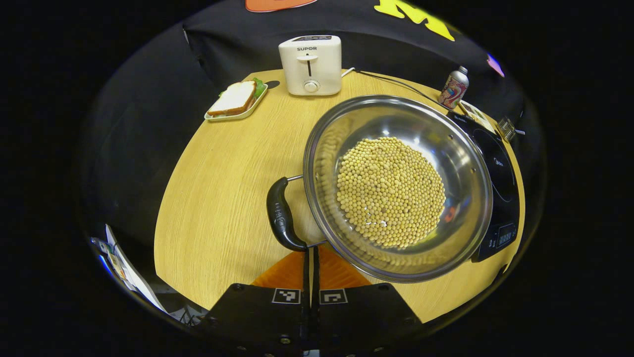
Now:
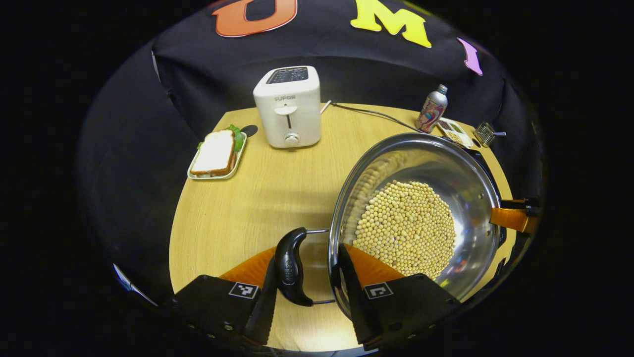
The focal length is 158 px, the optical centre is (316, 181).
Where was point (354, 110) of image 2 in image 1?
[376, 78]
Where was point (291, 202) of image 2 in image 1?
[298, 138]
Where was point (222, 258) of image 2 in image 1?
[215, 192]
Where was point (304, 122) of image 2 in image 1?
[324, 74]
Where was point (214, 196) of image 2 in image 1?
[226, 133]
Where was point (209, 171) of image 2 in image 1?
[225, 111]
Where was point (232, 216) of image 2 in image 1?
[238, 148]
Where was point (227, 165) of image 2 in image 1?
[244, 105]
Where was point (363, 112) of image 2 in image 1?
[386, 80]
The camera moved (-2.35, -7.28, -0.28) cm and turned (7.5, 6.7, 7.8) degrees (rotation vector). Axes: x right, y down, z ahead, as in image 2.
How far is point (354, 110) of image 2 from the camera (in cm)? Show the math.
Same point in image 1: (376, 78)
Lens distortion: too large to triangulate
Depth ~ 37.3 cm
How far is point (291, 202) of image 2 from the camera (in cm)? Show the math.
Same point in image 1: (298, 138)
Lens distortion: too large to triangulate
Depth ~ 23.4 cm
